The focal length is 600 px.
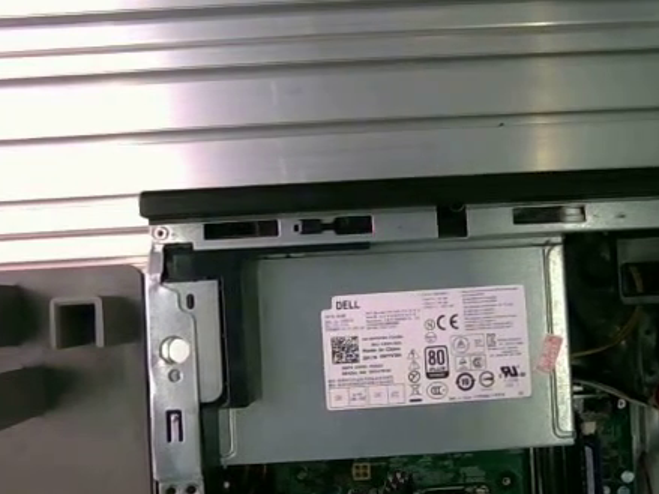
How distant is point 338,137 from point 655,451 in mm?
282

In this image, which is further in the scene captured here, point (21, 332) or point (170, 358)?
point (21, 332)

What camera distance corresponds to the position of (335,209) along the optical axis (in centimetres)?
21.3

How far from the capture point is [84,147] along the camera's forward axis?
15.23 inches

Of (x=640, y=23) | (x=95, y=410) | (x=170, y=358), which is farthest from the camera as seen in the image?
(x=640, y=23)

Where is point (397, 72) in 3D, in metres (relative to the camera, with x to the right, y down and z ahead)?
(0.044, -0.113, 0.391)

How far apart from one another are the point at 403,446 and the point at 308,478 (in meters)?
0.154

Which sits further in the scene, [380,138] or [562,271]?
[380,138]

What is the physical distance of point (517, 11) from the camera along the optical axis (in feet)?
1.292

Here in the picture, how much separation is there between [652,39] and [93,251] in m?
0.389

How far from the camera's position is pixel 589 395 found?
35.4 cm

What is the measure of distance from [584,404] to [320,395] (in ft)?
0.700

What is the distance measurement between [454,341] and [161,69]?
0.275 metres

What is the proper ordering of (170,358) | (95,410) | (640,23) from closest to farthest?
(170,358)
(95,410)
(640,23)

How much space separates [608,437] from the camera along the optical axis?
35.0 cm

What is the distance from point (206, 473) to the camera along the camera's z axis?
20.9cm

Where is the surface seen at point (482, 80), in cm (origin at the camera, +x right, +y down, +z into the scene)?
(10.0, -10.8, 39.0)

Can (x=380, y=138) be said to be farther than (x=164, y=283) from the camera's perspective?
Yes

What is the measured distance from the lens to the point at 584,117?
1.272ft

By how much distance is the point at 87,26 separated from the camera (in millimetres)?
393

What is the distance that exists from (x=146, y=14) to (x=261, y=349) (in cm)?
27.3

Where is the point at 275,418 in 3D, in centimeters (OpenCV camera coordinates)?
(-2.0, 6.3, 21.7)

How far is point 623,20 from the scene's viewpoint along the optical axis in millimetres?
393
